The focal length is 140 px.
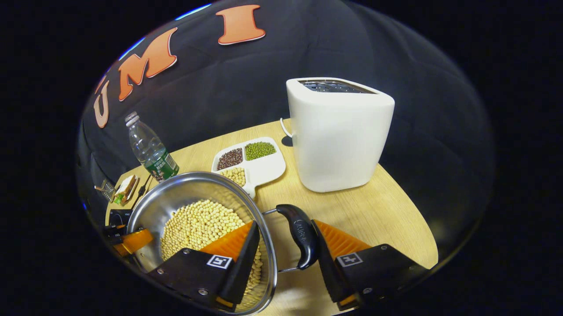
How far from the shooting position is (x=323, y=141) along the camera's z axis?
0.453 feet

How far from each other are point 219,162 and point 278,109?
1.003ft

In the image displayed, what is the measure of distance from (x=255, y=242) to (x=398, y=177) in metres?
0.655

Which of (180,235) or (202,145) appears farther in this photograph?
(202,145)

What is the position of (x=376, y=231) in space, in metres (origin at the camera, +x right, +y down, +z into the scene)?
(0.126, 0.106, 0.134)

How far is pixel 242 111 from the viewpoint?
445 mm

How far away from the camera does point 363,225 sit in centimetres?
14.7

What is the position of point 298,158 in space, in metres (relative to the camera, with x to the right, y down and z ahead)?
(0.023, -0.004, 0.194)

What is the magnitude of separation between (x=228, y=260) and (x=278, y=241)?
10.4 cm

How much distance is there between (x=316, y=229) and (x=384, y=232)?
11.3 centimetres

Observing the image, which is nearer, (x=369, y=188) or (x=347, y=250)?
(x=347, y=250)

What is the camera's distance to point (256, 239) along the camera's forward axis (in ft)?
0.372

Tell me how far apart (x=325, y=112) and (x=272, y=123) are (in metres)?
0.324

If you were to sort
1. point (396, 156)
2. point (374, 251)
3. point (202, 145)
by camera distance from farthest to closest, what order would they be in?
1. point (396, 156)
2. point (202, 145)
3. point (374, 251)

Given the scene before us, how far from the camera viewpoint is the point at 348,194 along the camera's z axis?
7.54 inches

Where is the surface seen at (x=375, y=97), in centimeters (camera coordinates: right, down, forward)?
(9.7, -7.5, 10.7)

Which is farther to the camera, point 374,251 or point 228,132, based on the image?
point 228,132

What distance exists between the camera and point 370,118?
11.4cm

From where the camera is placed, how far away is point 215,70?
321 millimetres

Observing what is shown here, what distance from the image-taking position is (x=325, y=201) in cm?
19.1

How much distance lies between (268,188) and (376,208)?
174mm

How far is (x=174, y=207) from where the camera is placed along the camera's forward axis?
18.7 cm

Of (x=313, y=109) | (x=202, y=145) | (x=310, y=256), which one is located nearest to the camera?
(x=310, y=256)
